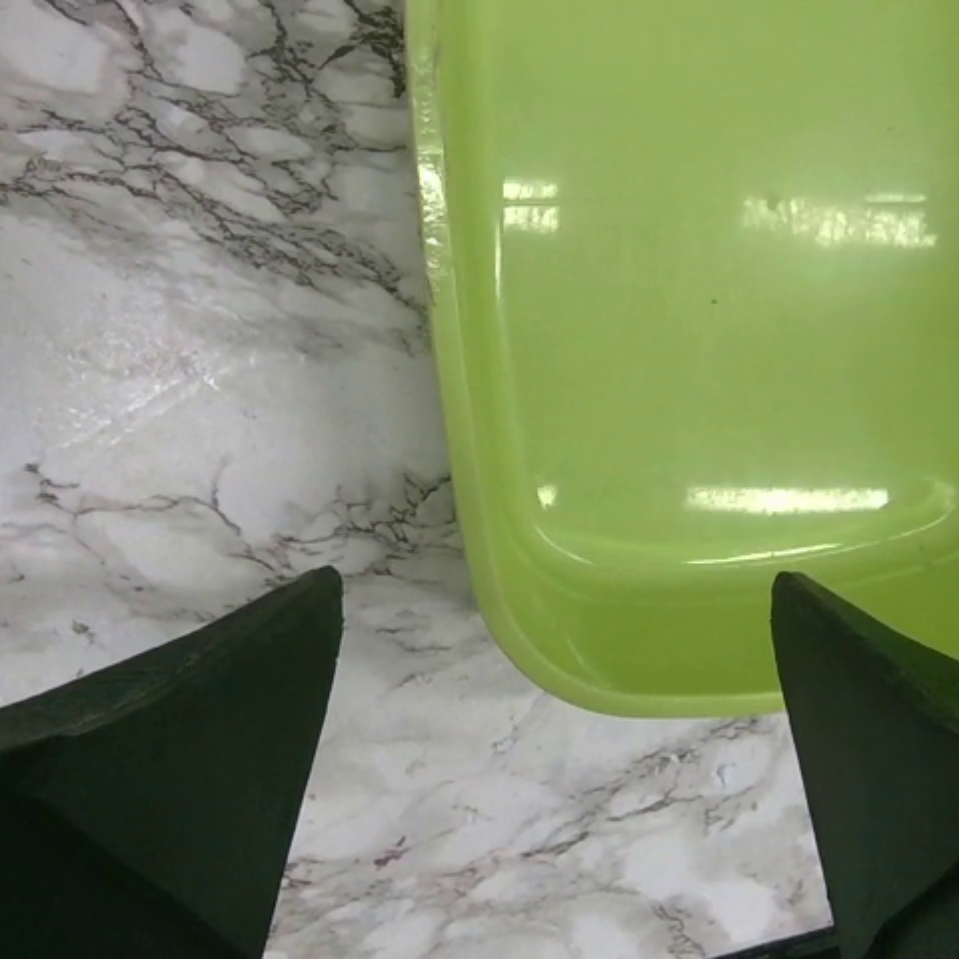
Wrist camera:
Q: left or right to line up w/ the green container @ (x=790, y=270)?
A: Right.
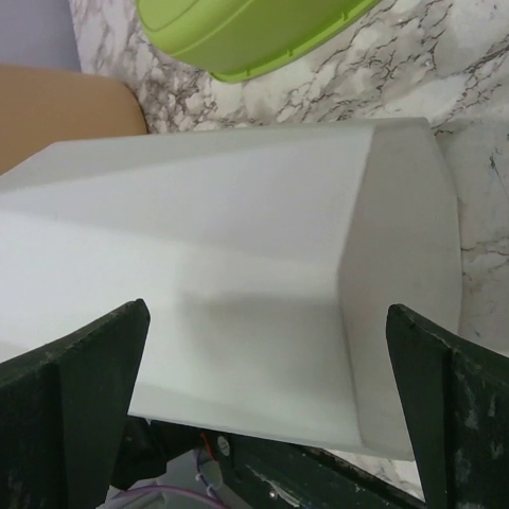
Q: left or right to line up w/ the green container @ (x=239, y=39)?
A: Left.
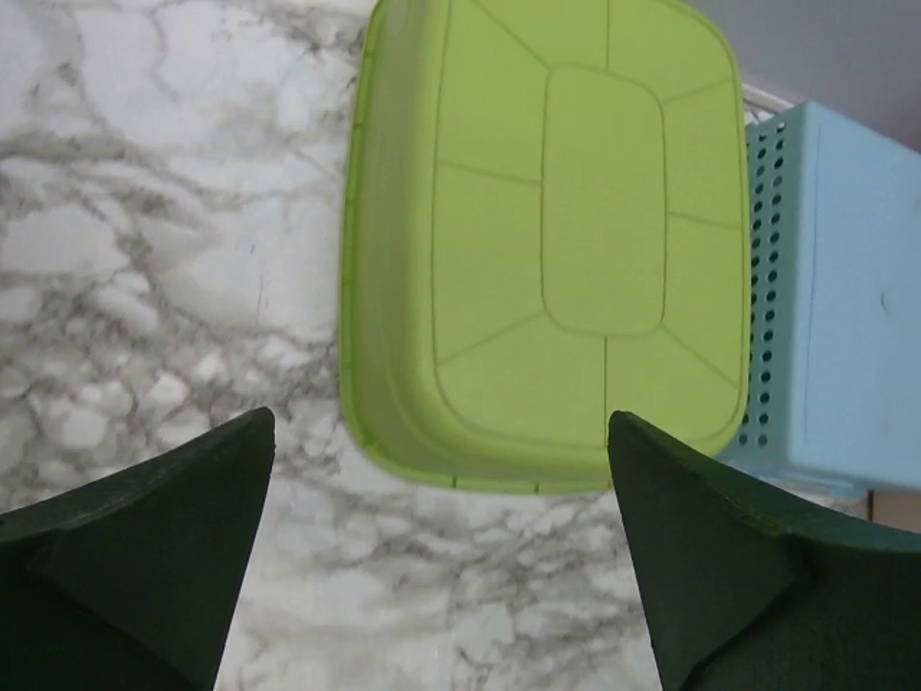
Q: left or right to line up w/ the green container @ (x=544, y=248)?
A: Right.
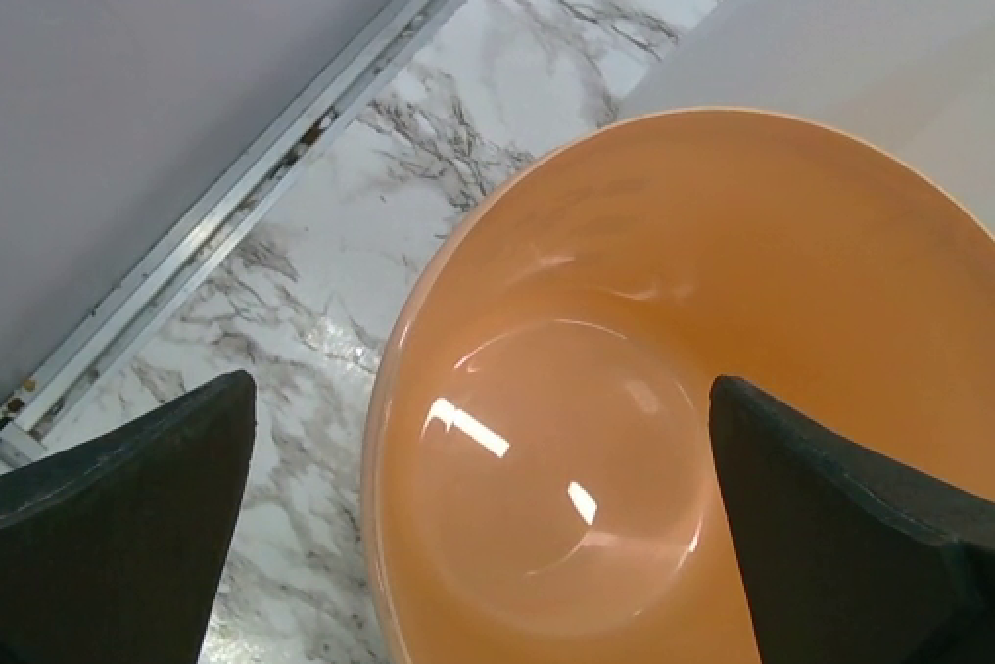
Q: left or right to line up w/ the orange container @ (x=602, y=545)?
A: Right.
